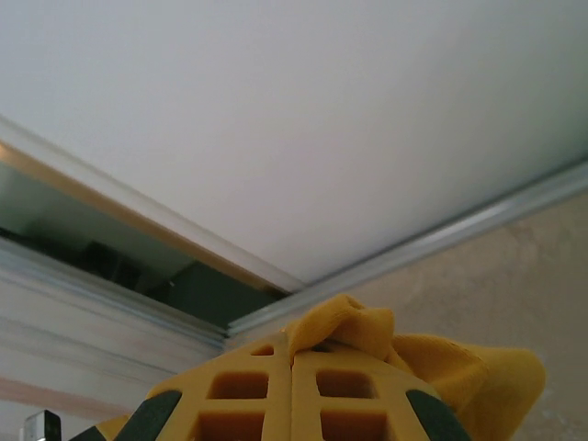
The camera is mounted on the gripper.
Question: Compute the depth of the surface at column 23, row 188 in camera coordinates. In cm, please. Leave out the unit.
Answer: 284.4

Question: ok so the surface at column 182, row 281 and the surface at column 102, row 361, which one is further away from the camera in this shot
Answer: surface at column 182, row 281

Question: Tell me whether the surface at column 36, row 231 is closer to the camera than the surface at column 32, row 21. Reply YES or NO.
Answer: NO

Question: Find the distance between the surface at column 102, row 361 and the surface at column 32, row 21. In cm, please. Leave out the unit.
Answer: 69.5

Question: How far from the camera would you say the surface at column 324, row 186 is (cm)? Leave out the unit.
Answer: 65.1

